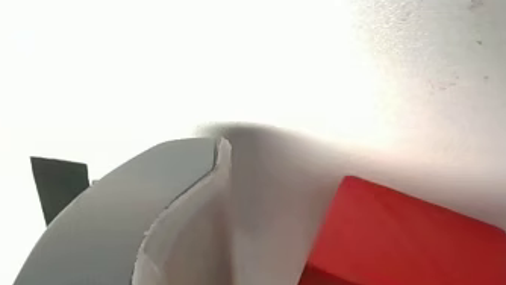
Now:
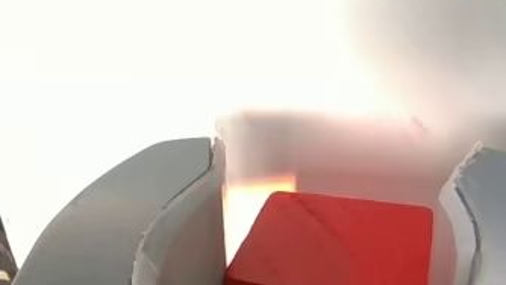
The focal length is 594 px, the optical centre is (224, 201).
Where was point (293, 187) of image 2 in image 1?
out of view
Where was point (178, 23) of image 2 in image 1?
[376, 146]
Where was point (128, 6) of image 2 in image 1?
[317, 119]
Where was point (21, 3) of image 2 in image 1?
[184, 96]
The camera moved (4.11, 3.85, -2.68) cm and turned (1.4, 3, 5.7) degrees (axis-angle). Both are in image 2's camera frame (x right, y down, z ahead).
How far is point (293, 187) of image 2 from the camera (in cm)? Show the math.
Match in image 1: out of view, so can't triangulate
Depth by eye ~ 18.7 cm
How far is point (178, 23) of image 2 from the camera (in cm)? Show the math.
Match in image 1: (376, 146)
Lens distortion: small
With the camera's turn undone = (376, 146) rotated by (-1.4, -3, -5.7) degrees = (338, 148)
Parallax in x = 338 - 178 = 160 px
Pixels from centre = 338 - 224 = 114 px
Depth = (focal length * move right - pixels from centre * move ahead) / parallax = (594 * 4.11 - 114 * (-2.68)) / 160 = (2441.34 - (-305.52)) / 160 = 2746.86 / 160 = 17.2 cm
